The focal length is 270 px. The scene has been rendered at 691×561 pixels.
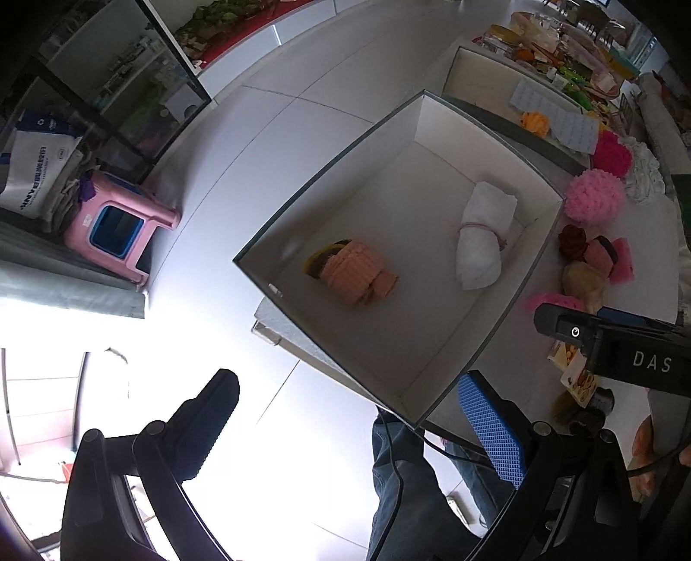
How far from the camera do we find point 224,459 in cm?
82.7

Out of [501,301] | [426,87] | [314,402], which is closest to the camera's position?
[501,301]

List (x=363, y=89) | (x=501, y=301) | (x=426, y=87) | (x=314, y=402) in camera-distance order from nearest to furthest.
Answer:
1. (x=501, y=301)
2. (x=426, y=87)
3. (x=314, y=402)
4. (x=363, y=89)

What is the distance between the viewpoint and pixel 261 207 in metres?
0.925

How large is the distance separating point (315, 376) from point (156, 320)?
0.723m

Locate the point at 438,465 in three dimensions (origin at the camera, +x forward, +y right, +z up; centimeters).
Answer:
(77.3, 32.6, -61.2)

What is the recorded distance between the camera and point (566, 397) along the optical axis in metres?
0.249

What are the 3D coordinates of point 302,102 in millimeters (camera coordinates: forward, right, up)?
(993, -212, 897)

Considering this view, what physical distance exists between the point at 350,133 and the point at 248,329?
0.852 metres

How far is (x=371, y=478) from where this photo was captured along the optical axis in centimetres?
78.3

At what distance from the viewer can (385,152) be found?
0.931ft

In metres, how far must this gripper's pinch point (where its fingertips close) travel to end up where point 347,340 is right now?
0.151

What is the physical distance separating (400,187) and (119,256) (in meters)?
1.102

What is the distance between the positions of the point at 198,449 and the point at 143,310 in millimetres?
1190

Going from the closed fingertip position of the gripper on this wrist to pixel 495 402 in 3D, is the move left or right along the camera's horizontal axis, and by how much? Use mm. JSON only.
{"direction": "right", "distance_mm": 52}

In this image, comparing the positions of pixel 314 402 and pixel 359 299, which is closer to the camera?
pixel 359 299

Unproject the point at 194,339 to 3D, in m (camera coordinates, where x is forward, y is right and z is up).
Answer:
(0.886, -0.580, -0.170)

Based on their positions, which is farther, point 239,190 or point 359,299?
point 239,190

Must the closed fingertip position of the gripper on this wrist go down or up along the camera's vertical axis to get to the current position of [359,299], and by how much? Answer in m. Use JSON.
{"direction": "up", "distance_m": 0.031}

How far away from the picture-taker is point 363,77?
987 millimetres

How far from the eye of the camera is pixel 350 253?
24.4cm

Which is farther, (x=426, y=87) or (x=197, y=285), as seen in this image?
(x=197, y=285)

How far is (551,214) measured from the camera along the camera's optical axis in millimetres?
210

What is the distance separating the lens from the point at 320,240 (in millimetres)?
300

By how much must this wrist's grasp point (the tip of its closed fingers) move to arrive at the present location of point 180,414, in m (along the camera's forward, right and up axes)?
(-0.062, -0.054, -0.004)

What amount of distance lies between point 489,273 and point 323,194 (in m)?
0.183

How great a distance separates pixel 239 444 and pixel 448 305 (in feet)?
3.063
